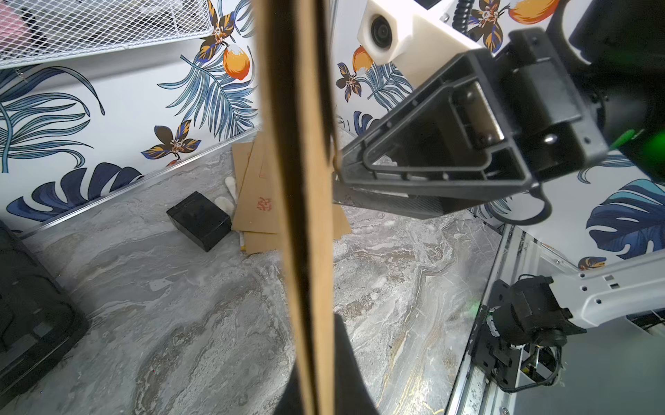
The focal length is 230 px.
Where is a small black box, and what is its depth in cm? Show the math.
Location: (202, 221)
Endpoints: (179, 202), (222, 237)
Apparent size = √((222 − 179)² + (237 − 202)²) = 55 px
True size ≈ 10.8 cm
Distance from the camera = focal length × true size ÷ apparent size = 230 × 10.8 ÷ 55 = 45.2 cm
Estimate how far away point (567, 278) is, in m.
0.357
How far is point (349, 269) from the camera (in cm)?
49.3
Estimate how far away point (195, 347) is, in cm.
36.7
